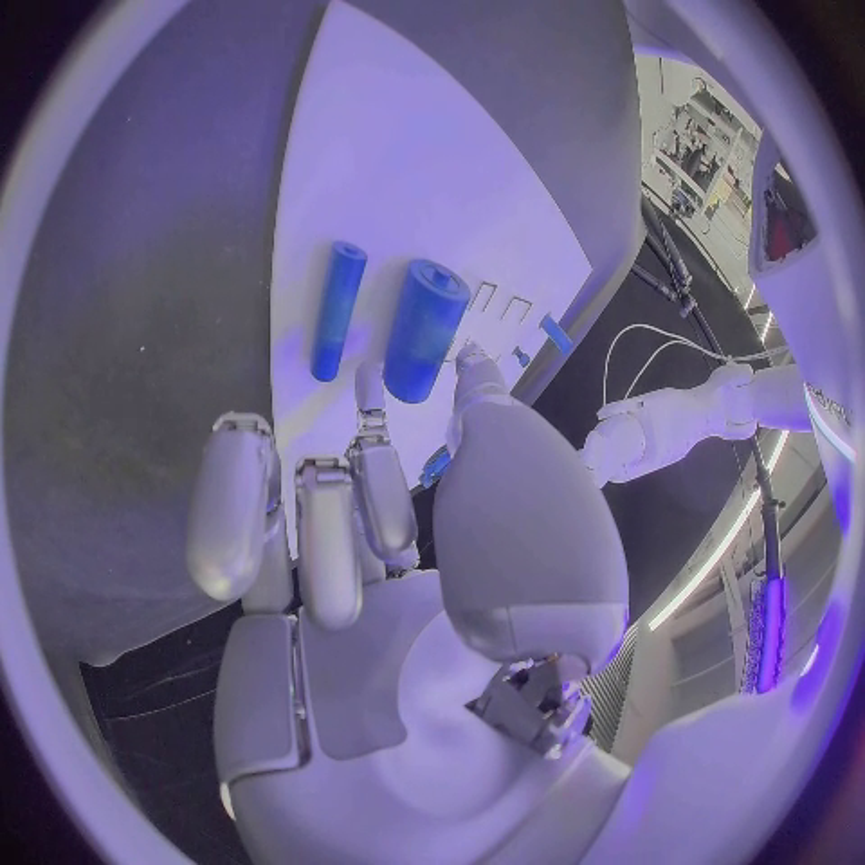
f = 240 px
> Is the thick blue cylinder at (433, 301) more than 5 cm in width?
no
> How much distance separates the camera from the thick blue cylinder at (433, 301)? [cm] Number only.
10.0
